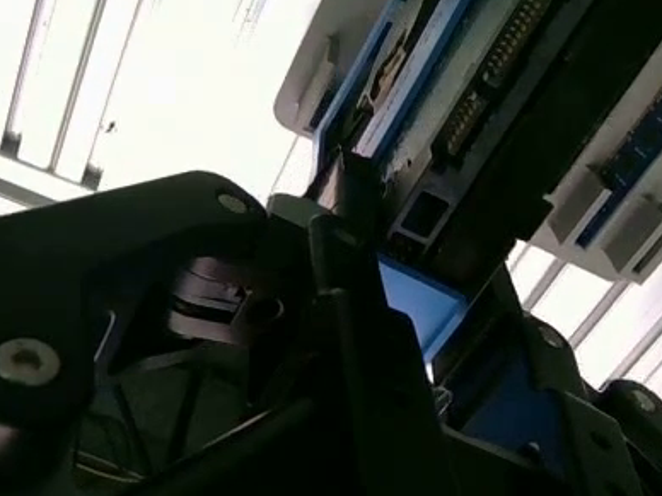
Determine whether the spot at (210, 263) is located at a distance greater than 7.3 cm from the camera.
Yes.
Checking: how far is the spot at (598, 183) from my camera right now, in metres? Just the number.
0.311
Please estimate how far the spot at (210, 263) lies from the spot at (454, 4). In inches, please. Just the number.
3.0
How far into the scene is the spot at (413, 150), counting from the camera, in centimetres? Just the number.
13.3
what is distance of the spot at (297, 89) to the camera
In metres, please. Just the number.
0.310
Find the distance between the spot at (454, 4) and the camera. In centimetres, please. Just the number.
13.8
